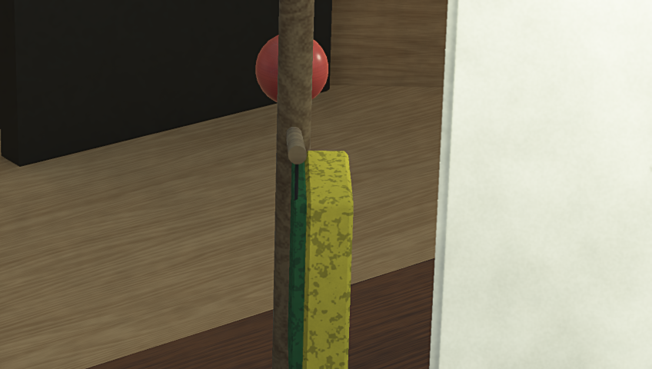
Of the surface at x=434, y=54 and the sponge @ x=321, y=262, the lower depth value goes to the sponge @ x=321, y=262.
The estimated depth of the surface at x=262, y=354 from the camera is 1.5 metres.
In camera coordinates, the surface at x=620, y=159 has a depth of 0.6 metres.
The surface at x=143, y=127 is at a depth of 3.6 metres.
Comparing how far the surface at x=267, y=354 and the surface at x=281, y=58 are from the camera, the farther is the surface at x=267, y=354.
